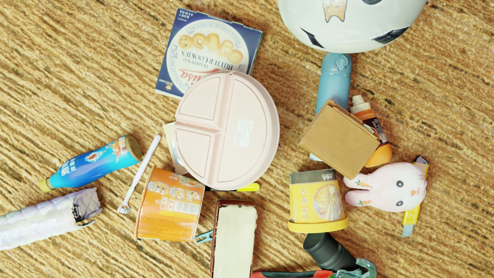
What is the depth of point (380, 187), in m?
0.69
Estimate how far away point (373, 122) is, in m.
0.69
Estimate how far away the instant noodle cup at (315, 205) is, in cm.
71.1
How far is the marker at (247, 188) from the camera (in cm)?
76.5
